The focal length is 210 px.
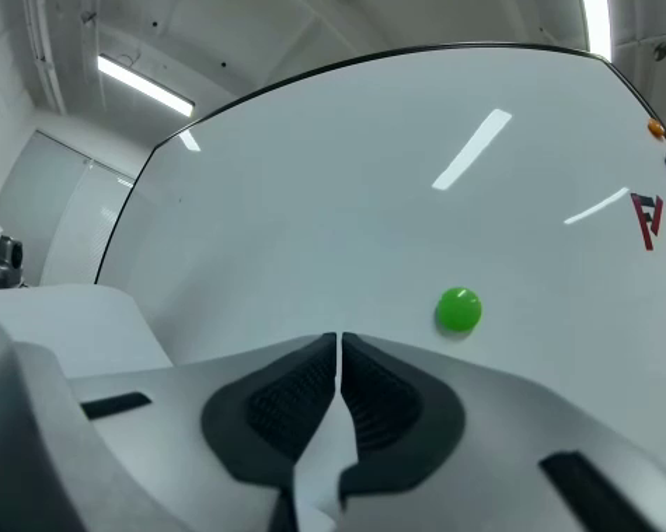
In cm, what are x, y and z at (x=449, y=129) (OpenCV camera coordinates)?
(12.4, -13.9, 17.5)

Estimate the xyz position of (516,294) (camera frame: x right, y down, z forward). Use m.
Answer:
(0.128, 0.025, 0.123)

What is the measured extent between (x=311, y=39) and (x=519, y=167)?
113.26 inches

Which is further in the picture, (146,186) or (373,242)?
(146,186)

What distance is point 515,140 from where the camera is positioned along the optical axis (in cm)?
14.4

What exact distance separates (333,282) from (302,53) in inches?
117.82

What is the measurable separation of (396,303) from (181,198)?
40.1cm

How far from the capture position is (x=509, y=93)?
156 millimetres

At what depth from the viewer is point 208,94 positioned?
85.22 inches

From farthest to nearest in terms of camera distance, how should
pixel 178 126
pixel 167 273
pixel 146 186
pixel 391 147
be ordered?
pixel 178 126 > pixel 146 186 > pixel 167 273 > pixel 391 147

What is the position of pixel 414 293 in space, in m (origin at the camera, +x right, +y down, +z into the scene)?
(0.059, 0.021, 0.151)

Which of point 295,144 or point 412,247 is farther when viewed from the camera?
point 295,144

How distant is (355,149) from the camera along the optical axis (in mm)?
211

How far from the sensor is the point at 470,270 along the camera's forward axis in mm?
139

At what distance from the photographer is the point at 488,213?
0.14 m

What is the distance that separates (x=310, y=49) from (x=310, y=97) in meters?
2.65

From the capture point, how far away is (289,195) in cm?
22.6

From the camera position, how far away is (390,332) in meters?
0.15

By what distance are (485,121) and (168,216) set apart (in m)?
0.51

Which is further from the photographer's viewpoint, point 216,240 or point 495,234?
point 216,240

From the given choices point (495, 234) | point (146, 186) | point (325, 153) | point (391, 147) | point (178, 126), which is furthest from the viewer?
point (178, 126)

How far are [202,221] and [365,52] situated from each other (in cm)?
277.5

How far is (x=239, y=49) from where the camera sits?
1.66m
